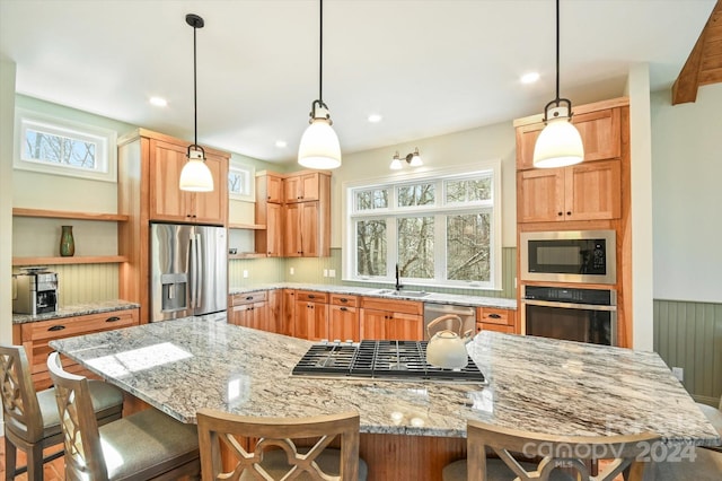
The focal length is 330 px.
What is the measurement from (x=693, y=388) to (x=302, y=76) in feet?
14.3

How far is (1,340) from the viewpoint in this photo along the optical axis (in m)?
2.52

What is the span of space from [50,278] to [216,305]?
151 centimetres

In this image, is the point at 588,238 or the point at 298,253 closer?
the point at 588,238

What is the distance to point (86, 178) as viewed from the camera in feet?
11.6

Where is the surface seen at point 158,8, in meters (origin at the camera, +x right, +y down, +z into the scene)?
(-1.22, -1.40, 2.02)

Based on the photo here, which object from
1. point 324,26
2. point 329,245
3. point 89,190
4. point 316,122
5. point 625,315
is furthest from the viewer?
point 329,245

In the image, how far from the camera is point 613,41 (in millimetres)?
2314

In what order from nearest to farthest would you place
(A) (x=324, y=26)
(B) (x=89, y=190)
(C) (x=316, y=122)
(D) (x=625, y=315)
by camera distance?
(C) (x=316, y=122) < (A) (x=324, y=26) < (D) (x=625, y=315) < (B) (x=89, y=190)

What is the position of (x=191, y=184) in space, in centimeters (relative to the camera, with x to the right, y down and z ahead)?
(-111, -36, 218)

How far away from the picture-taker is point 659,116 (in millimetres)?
3068

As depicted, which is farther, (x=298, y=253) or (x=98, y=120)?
(x=298, y=253)

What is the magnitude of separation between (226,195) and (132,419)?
3114 millimetres

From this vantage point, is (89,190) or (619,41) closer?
(619,41)

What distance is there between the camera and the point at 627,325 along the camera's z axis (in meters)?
2.68

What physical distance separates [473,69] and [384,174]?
219 cm

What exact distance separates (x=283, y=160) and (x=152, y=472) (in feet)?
15.9

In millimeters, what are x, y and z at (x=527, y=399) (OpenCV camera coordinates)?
(604, 576, 1215)

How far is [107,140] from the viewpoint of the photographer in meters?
3.69

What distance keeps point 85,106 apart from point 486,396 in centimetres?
431

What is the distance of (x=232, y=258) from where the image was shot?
473 centimetres

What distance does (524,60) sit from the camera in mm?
2539

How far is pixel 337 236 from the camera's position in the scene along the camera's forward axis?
5.17 meters
